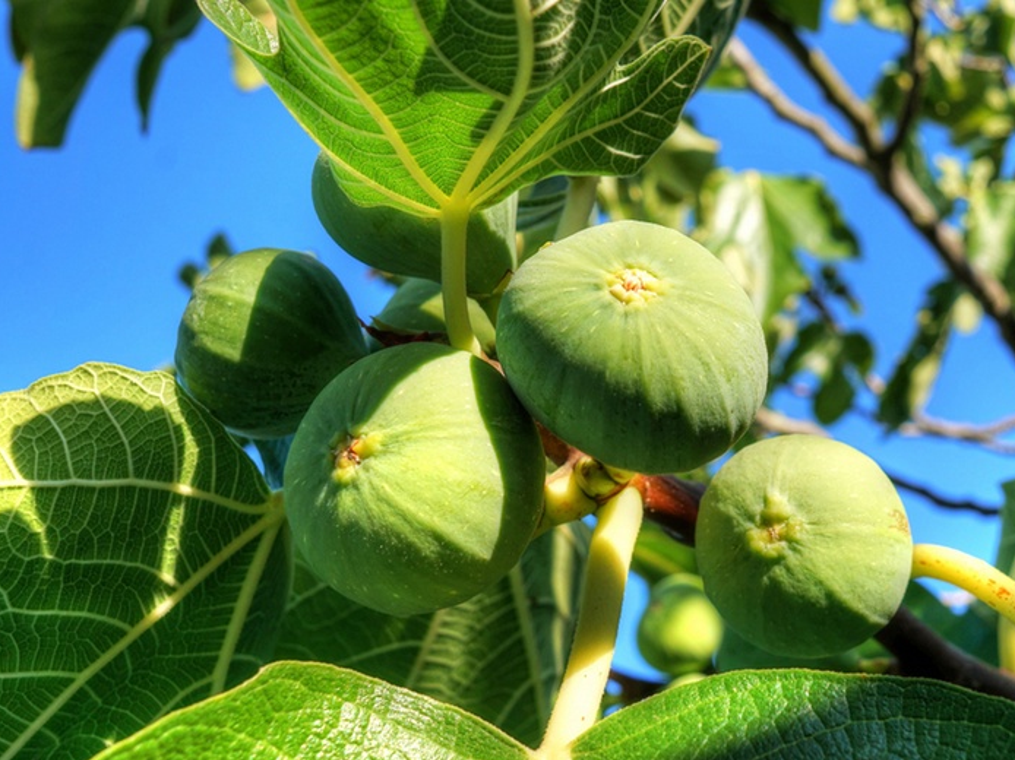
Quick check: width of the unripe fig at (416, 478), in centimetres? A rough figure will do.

4 cm.

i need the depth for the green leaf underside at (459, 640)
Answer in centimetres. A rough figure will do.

32 cm.

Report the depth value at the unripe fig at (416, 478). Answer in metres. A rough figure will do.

0.24 m.

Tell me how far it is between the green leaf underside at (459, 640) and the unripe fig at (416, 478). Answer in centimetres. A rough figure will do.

9 cm.

